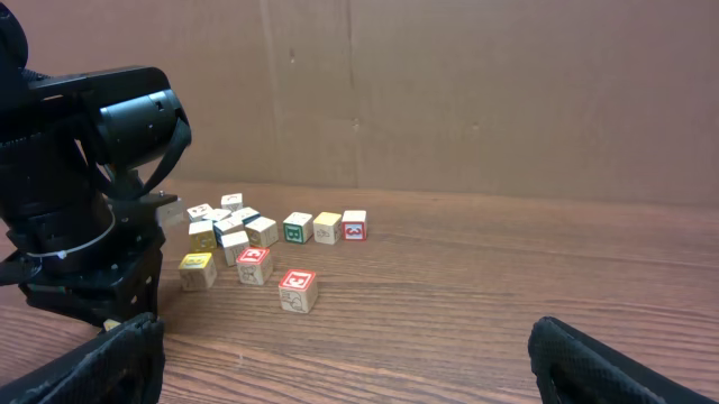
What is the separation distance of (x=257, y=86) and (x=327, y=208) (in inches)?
9.52

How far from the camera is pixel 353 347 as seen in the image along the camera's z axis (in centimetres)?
32.8

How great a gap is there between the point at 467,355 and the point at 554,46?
1.389 ft

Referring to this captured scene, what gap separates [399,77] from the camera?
21.96 inches

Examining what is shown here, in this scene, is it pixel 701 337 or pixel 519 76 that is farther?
pixel 519 76

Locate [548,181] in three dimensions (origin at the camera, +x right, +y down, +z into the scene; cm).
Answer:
(30.1, -3.0, 56.8)

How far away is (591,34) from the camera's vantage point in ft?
1.561

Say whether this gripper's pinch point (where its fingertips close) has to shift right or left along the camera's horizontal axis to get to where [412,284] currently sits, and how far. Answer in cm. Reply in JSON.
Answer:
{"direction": "right", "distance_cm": 6.3}

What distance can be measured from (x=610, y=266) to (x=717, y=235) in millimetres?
179

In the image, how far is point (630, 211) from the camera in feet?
1.731

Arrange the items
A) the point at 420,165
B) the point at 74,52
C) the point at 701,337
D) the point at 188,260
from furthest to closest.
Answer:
the point at 74,52
the point at 420,165
the point at 188,260
the point at 701,337

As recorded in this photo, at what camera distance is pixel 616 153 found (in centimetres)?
52.6

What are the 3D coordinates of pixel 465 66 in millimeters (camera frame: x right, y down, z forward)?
(160, -195, 530)

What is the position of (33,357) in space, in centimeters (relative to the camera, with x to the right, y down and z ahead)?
(-29.9, 14.5, 33.4)

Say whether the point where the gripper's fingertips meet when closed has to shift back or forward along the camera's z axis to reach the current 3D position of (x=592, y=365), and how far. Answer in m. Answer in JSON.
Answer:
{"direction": "back", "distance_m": 0.024}

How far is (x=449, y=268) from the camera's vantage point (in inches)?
16.81

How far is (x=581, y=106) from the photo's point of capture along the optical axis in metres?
0.513

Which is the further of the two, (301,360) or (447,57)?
(447,57)

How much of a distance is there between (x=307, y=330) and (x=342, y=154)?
0.353m

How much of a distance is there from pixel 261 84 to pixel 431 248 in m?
0.395

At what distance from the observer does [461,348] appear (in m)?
0.321

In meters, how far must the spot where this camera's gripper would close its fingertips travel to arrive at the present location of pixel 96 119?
0.238

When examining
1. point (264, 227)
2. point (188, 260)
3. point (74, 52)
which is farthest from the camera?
point (74, 52)

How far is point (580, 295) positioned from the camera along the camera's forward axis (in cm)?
37.4

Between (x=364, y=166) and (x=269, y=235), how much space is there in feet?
0.742

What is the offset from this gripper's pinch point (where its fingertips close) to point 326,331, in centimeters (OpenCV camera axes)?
(-2.8, 9.1, 25.3)

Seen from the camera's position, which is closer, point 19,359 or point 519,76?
point 19,359
